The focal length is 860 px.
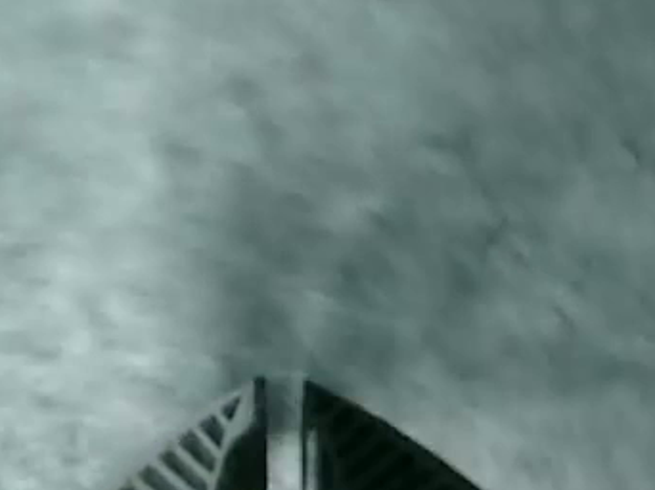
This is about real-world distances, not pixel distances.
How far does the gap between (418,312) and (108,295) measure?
0.141ft

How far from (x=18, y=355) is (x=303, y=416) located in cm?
4.1

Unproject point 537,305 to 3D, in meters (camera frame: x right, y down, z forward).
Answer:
(0.029, 0.008, 0.120)

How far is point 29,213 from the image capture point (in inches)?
4.67

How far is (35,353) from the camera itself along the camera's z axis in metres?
0.122

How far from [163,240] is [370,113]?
0.033 m

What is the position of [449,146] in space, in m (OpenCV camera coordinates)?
(0.016, -0.013, 0.116)

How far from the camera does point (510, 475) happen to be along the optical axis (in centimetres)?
12.6

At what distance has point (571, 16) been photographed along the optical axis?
0.113 metres

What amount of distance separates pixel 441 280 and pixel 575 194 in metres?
0.022

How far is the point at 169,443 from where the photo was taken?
107 mm

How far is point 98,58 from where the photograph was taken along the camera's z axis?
11.5 cm

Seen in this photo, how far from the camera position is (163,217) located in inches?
4.66

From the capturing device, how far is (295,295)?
12.0 cm

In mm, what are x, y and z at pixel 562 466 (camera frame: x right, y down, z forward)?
(34, 33, 125)

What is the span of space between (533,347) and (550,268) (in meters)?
0.012

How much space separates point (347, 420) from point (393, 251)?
2.4 cm

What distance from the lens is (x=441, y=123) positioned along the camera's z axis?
0.379ft

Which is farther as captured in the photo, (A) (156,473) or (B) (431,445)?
(B) (431,445)
